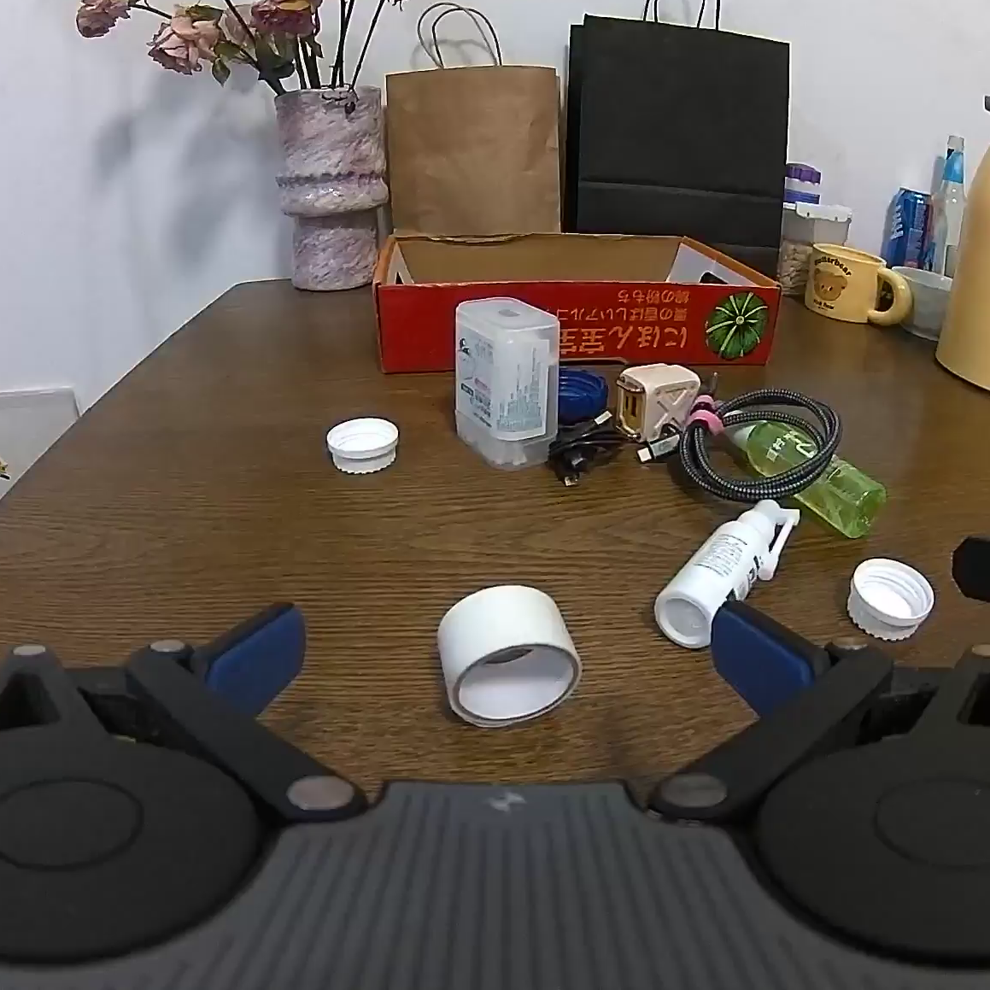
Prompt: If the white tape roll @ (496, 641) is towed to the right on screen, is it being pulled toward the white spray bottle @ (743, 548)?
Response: Yes.

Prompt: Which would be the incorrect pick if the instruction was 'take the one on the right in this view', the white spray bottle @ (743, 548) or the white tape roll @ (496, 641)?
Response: The white tape roll.

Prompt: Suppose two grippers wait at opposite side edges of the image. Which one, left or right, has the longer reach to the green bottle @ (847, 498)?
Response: Left.

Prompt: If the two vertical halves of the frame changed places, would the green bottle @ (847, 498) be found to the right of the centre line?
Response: No.

